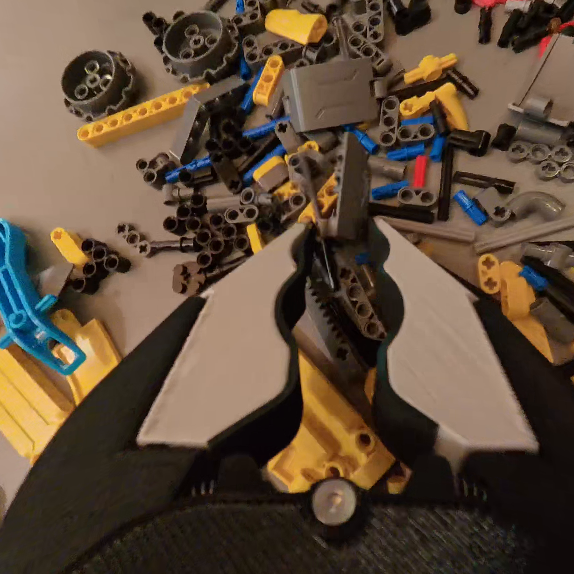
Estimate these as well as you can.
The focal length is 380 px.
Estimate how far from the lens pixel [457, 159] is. 14.7 cm
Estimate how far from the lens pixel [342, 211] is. 13.1 cm
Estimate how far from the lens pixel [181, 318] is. 9.4 cm
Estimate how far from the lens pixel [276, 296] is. 9.7 cm
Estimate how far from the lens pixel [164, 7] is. 20.6 cm
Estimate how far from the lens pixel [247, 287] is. 10.2 cm
